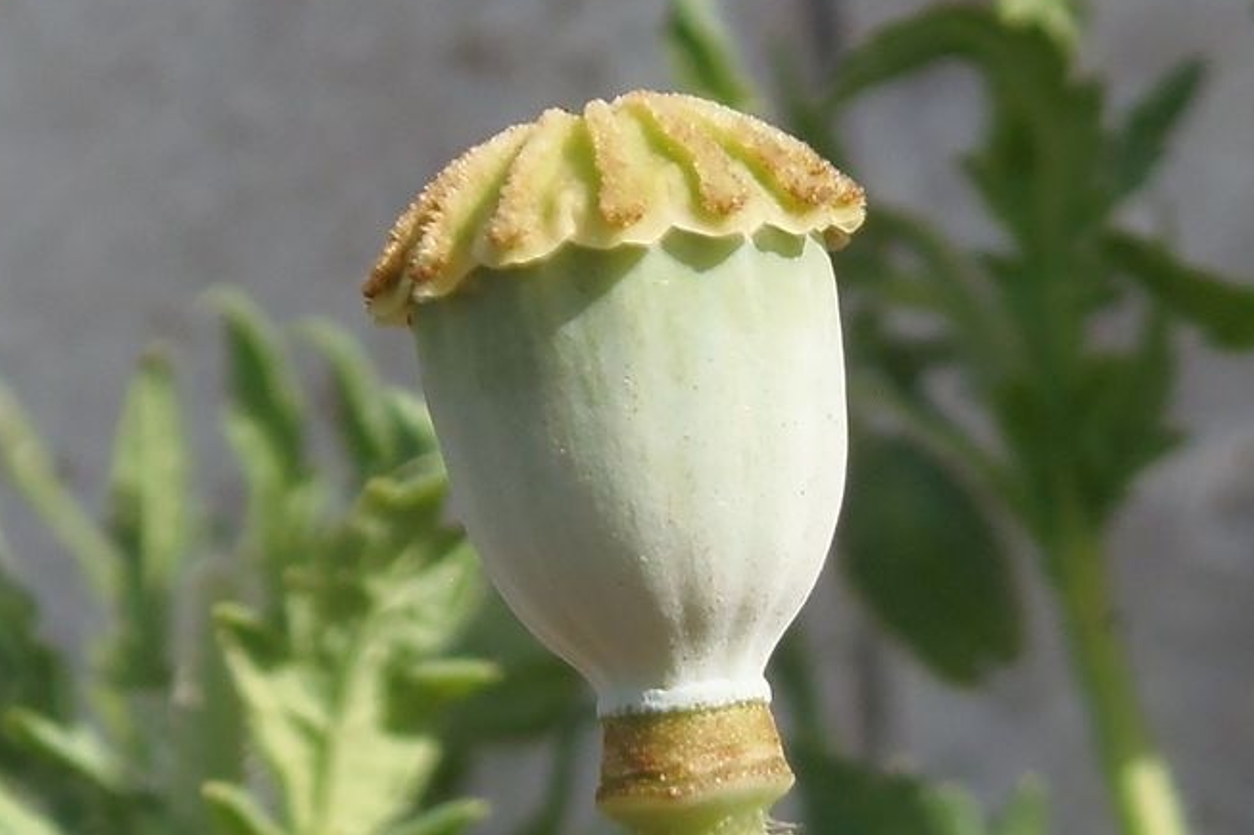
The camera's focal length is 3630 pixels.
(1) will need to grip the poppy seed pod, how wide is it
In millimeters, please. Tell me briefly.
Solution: 14 mm
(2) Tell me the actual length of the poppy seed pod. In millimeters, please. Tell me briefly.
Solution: I'd put the poppy seed pod at 21 mm.
